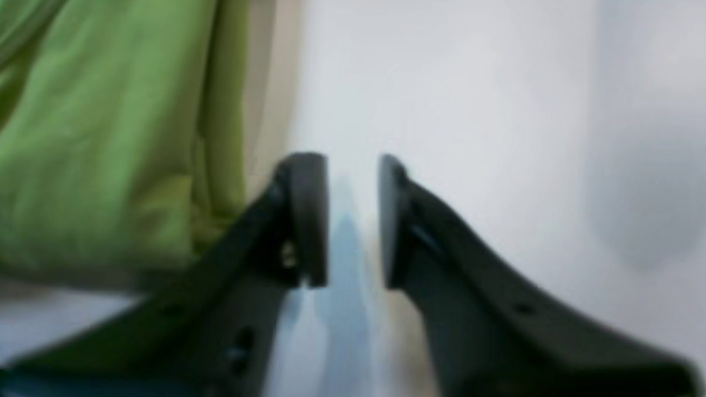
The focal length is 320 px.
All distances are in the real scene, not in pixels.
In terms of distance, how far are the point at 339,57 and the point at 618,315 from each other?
0.559ft

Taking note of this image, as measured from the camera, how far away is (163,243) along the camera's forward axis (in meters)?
0.125

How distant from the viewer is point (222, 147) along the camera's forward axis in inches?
5.77

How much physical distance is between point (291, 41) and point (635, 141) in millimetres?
163

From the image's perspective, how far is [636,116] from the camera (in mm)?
144

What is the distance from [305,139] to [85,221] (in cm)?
9.4

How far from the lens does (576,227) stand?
0.142 meters

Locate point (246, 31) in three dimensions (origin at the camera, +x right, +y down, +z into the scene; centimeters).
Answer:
(-5.0, -7.9, 15.0)

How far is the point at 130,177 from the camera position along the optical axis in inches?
4.78

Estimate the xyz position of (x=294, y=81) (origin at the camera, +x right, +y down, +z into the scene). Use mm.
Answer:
(-27, -54, 148)

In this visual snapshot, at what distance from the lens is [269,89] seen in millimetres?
148

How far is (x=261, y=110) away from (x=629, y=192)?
171 millimetres

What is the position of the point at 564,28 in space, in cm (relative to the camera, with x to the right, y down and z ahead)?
(9.7, -7.8, 14.6)

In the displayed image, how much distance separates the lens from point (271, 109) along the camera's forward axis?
148 millimetres

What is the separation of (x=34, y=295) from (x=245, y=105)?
134 mm

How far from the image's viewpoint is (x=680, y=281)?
140mm

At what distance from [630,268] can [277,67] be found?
0.183 meters

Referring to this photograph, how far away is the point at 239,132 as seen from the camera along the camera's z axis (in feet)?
0.485
